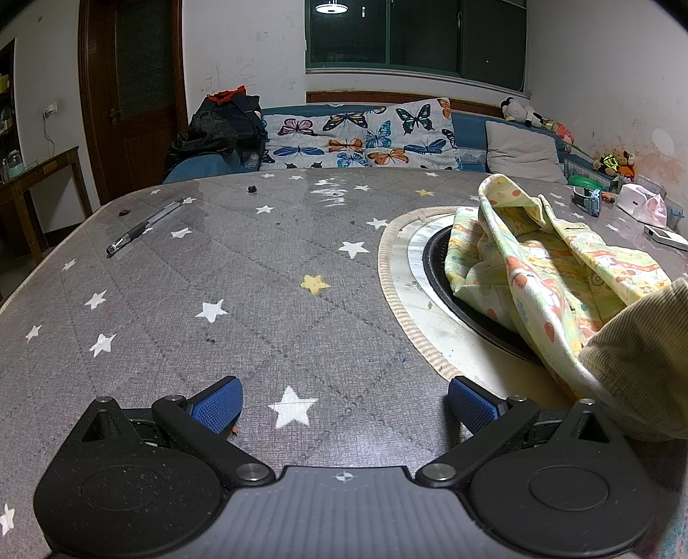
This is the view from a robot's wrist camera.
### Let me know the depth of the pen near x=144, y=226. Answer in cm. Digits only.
32

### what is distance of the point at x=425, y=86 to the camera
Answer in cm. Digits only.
209

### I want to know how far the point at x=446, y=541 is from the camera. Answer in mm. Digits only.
40

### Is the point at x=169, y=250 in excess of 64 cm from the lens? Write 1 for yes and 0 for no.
0

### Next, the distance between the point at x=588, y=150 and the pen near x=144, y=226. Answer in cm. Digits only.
273

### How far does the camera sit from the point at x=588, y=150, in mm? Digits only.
1715

